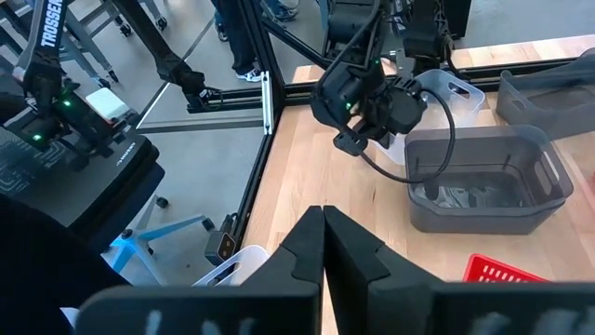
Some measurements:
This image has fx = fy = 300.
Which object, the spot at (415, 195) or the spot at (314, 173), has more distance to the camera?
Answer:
the spot at (314, 173)
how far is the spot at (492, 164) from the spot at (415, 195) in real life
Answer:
approx. 0.187 meters
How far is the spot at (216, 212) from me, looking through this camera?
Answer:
approx. 1.814 meters
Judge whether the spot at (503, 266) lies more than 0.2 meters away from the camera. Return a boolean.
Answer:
true
